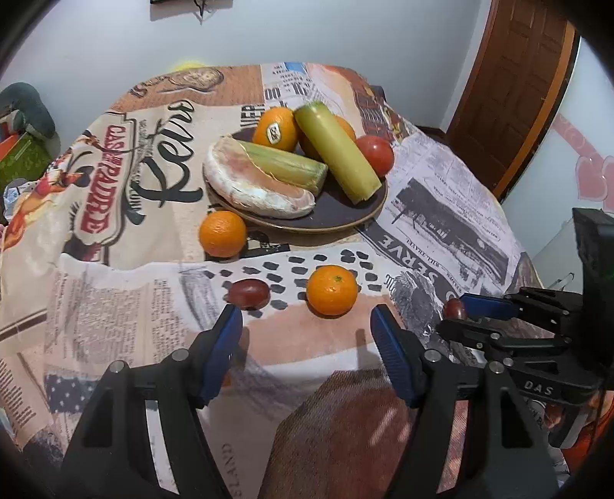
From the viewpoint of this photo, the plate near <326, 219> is 20 cm away.
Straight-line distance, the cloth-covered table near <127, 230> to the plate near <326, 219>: 19 cm.
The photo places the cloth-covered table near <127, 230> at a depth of 18 cm.
